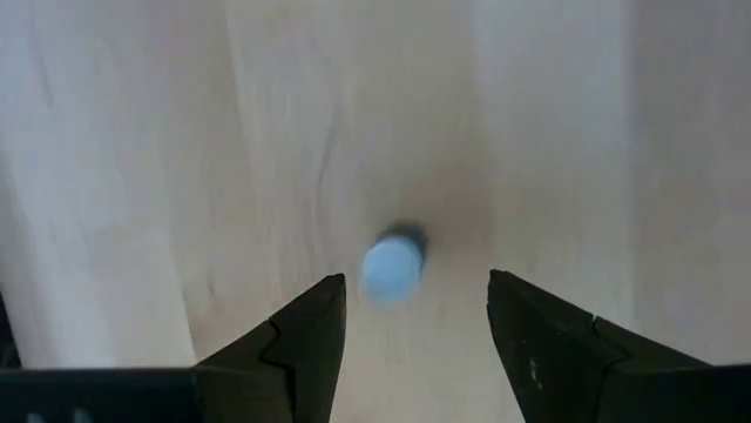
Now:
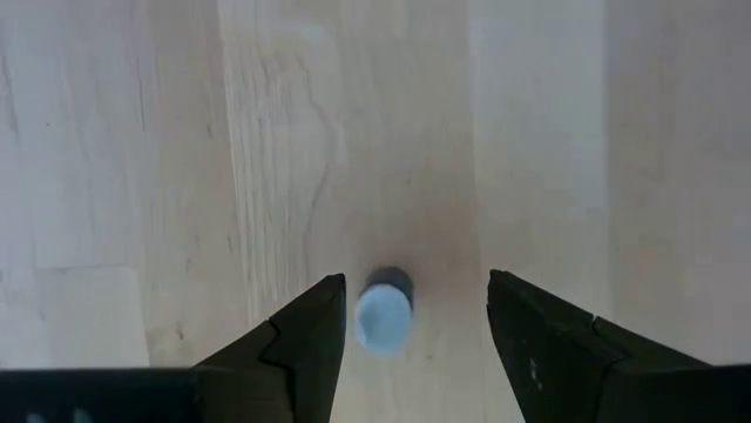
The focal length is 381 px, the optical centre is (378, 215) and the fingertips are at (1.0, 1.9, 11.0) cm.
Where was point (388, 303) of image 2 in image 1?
[398, 258]
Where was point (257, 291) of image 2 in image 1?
[277, 251]
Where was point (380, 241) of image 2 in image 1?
[389, 200]
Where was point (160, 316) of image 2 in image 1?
[192, 276]
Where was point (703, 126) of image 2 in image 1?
out of view
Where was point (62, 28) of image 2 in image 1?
out of view
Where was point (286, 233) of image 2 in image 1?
[299, 194]
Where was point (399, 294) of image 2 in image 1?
[411, 249]
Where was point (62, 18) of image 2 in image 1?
out of view
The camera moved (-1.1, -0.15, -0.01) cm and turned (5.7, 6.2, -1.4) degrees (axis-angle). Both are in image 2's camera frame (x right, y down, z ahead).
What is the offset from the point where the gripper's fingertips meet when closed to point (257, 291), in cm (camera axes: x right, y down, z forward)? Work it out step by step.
Same point in image 1: (277, 251)
Lens distortion: small
Corrected for the turn = (277, 251) rotated by (-5.7, -6.2, 1.4) degrees = (228, 289)
Disparity in x = 228 - 257 = -29 px
Pixels from centre = 228 - 378 = -150 px
Depth = (focal length * move right - pixels from centre * move ahead) / disparity = (381 * (-1.1) - (-150) * (-0.01)) / (-29) = (-419.1 - 1.5) / (-29) = -420.6 / (-29) = 14.5 cm
Right of the camera = (x - centre x) * depth / focal length = (257 - 378) * 14.5 / 381 = -4.6 cm
Down from the camera = (y - centre y) * depth / focal length = (291 - 215) * 14.5 / 381 = 2.9 cm
Offset = (right, down, depth) - fingertips = (-4.6, 2.9, 14.5) - (1.0, 1.9, 11.0) = (-5.6, 1.0, 3.5) cm
Is that point where the fingertips would close? no
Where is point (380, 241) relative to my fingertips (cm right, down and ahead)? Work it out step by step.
Same point in image 1: (389, 200)
Lens distortion: small
Corrected for the turn = (389, 200) rotated by (-5.7, -6.2, 1.4) degrees = (348, 238)
Disparity in x = 348 - 380 = -32 px
Pixels from centre = 348 - 378 = -30 px
Depth = (focal length * move right - pixels from centre * move ahead) / disparity = (381 * (-1.1) - (-30) * (-0.01)) / (-32) = (-419.1 - 0.3) / (-32) = -419.4 / (-32) = 13.1 cm
Right of the camera = (x - centre x) * depth / focal length = (380 - 378) * 13.1 / 381 = 0.1 cm
Down from the camera = (y - centre y) * depth / focal length = (241 - 215) * 13.1 / 381 = 0.9 cm
Offset = (right, down, depth) - fingertips = (0.1, 0.9, 13.1) - (1.0, 1.9, 11.0) = (-0.9, -1.0, 2.1) cm
Is that point where the fingertips would close? no
